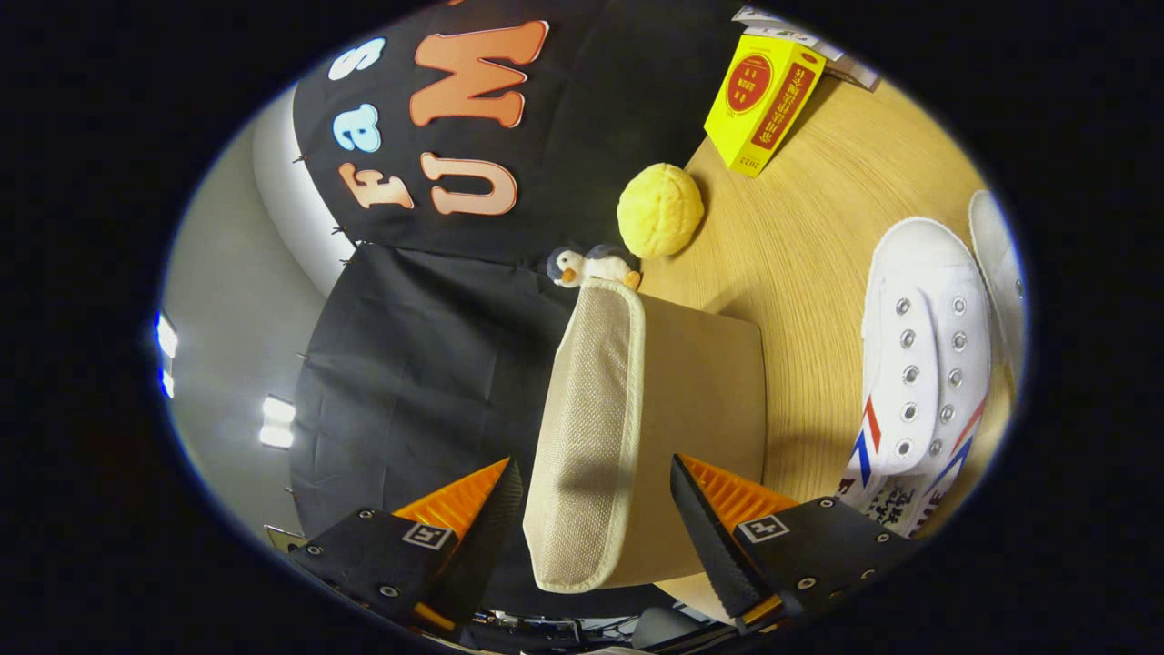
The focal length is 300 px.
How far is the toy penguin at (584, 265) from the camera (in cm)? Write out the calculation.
Physical size ≈ 18.4 cm
Edge pixels: (547, 264), (630, 267)
Size in the image = sqrt((630 - 547)^2 + (267 - 264)^2) = 83 px
Distance from the camera = focal length * physical size / size in the image = 300 * 18.4 / 83 = 66.5 cm
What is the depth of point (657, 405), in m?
0.188
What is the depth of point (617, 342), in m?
0.196
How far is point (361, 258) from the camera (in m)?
1.086
